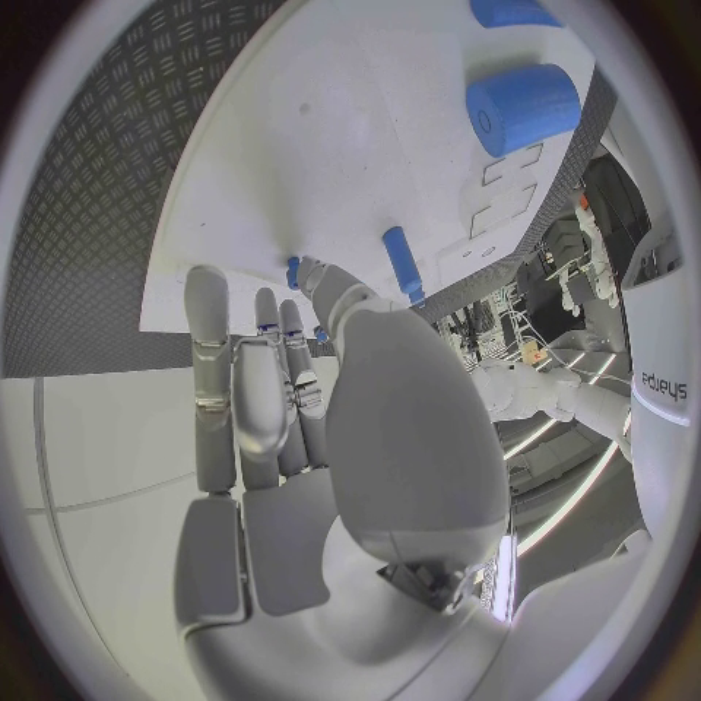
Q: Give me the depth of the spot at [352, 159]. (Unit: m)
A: 0.078 metres.
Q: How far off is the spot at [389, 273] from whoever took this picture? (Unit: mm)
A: 209 millimetres.
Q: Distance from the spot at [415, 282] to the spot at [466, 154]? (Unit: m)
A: 0.082 metres.
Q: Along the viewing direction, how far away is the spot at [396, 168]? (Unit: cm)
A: 9.0 centimetres.
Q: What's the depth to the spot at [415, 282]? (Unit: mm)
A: 128 millimetres.
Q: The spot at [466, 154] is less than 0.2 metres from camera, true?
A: Yes.
